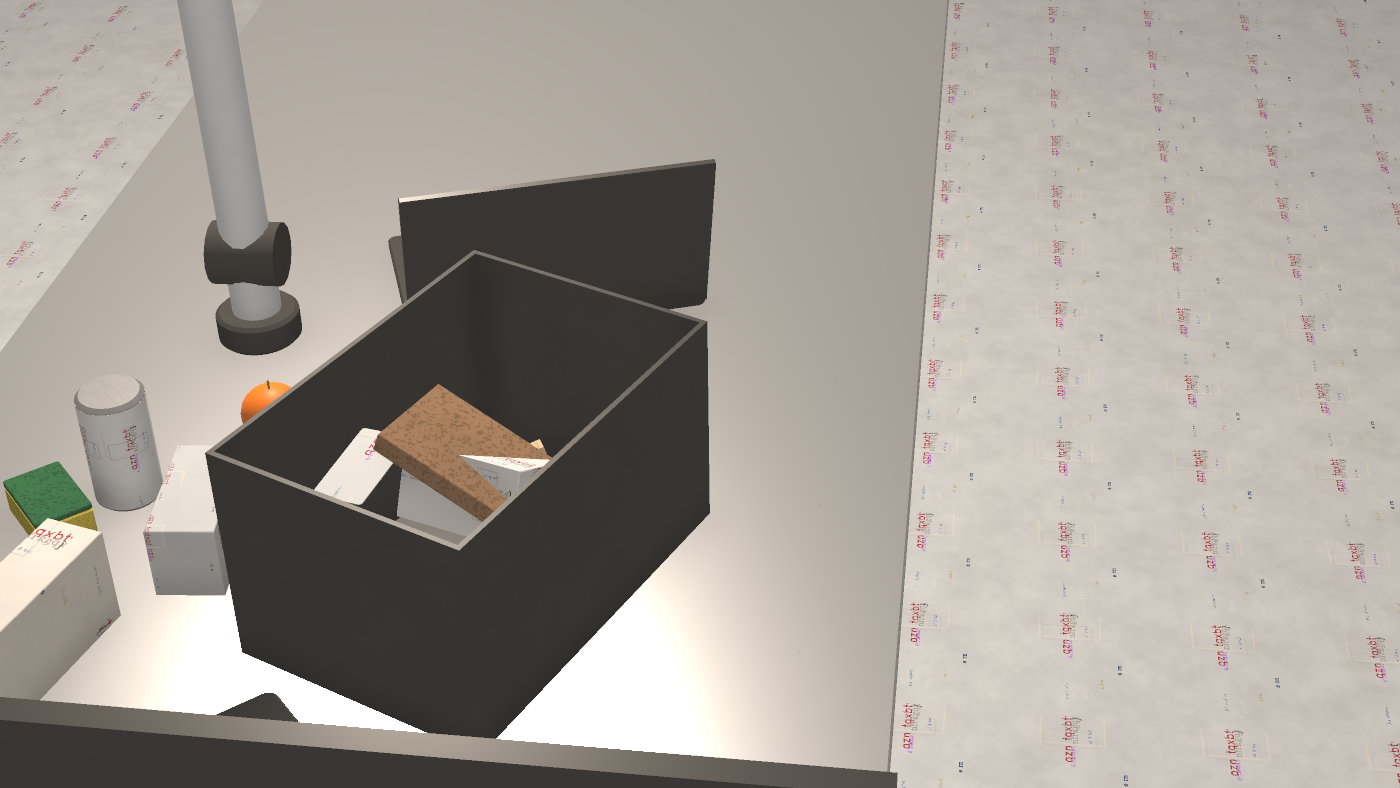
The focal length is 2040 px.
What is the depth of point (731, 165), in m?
2.560
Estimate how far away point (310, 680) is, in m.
1.783
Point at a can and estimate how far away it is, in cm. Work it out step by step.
Location: (119, 442)
Opposite edges: (105, 376), (133, 509)
Apparent span = √((133 − 105)² + (509 − 376)²) = 136 px
Real span ≈ 13.3 cm
Depth = focal length × real span ÷ apparent span = 2040 × 13.3 ÷ 136 = 199.5 cm
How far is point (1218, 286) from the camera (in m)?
3.647
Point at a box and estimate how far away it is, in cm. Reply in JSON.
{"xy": [441, 445], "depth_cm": 177.3}
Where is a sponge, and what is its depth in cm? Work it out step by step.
Location: (48, 498)
Opposite edges: (16, 518), (83, 493)
Apparent span = √((83 − 16)² + (518 − 493)²) = 72 px
Real span ≈ 6.4 cm
Depth = focal length × real span ÷ apparent span = 2040 × 6.4 ÷ 72 = 181.3 cm
